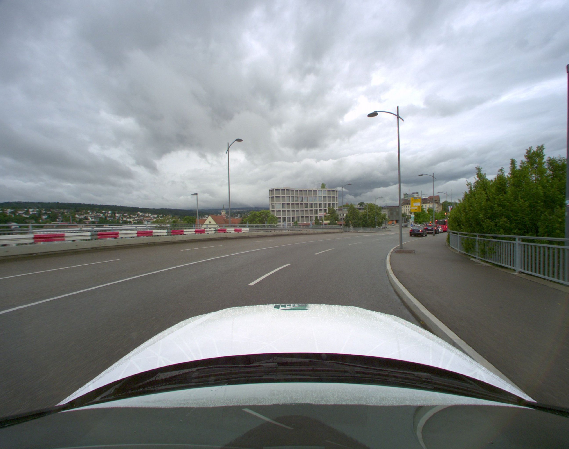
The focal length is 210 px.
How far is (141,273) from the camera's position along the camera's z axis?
20.1 ft

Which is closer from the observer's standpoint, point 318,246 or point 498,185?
point 498,185

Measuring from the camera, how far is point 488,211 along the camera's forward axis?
700cm

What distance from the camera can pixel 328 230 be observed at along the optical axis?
111 feet

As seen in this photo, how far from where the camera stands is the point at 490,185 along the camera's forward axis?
7511 mm

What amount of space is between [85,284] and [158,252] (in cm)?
570

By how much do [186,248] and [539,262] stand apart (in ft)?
43.6

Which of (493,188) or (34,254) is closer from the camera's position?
(493,188)

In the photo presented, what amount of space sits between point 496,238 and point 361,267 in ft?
13.6

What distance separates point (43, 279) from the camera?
5.55m

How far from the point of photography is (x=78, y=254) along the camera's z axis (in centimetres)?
948

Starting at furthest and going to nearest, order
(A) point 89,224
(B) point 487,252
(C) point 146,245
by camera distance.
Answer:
1. (C) point 146,245
2. (A) point 89,224
3. (B) point 487,252

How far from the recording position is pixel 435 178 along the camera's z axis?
28.9m

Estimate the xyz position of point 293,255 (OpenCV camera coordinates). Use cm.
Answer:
(26, 152, 1012)

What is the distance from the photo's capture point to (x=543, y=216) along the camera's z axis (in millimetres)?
6099

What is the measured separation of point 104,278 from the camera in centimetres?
564

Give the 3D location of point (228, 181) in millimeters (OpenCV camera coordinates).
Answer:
(-5483, -3785, 19570)

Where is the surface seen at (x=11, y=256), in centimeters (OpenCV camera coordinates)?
(-1013, 119, 778)

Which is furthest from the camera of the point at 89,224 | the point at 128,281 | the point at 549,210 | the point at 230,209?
the point at 230,209

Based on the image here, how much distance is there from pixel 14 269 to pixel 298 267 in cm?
887

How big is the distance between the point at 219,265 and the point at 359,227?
1861 inches

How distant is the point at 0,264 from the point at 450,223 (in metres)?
20.4
